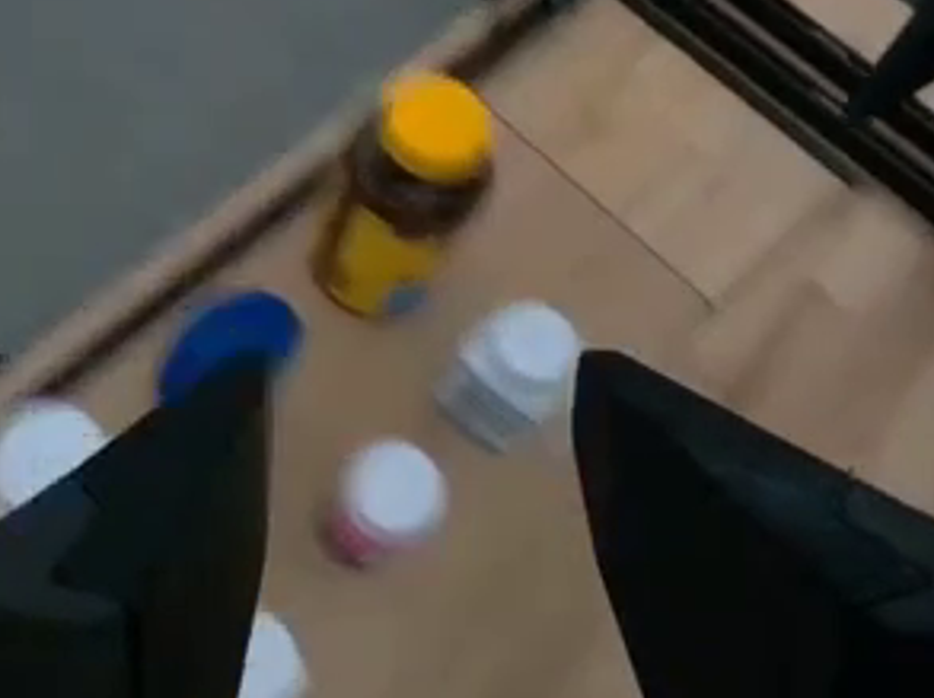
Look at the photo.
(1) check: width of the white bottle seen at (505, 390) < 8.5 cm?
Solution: yes
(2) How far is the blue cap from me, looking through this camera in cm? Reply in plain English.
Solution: As far as I can tell, the blue cap is 43 cm from the camera.
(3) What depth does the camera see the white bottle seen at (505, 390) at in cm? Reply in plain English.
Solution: Seen from the camera, the white bottle seen at (505, 390) lies at a depth of 47 cm.
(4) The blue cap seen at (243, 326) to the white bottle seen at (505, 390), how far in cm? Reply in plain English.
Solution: The 3D distance between the blue cap seen at (243, 326) and the white bottle seen at (505, 390) comes to 13 cm.
